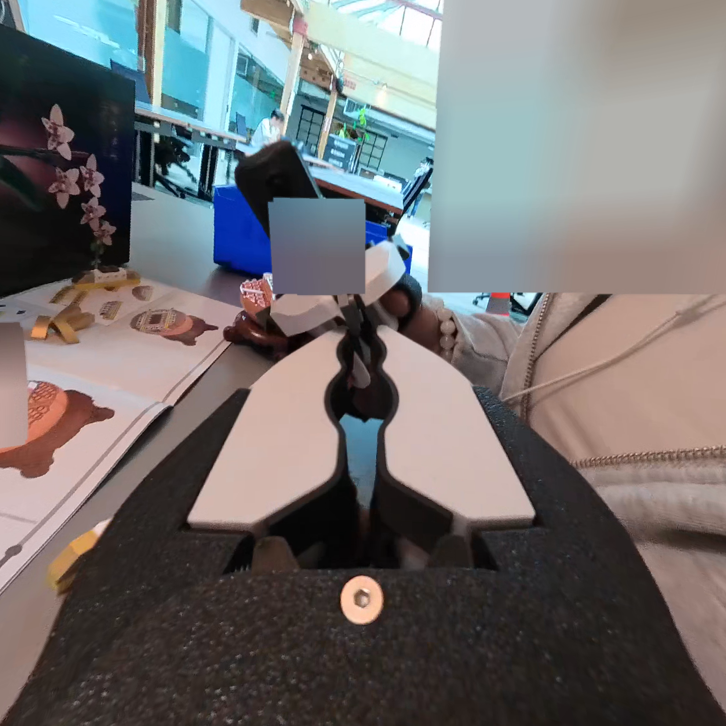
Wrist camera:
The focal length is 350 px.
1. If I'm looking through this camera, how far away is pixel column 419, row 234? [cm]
289.8 cm.
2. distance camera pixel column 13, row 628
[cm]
13.0 cm.
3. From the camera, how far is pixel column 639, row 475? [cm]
15.4 cm.
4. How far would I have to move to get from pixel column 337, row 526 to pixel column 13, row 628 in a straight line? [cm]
13.5 cm.
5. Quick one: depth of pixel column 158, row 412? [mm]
230 mm.
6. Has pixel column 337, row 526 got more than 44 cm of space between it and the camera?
Nope.
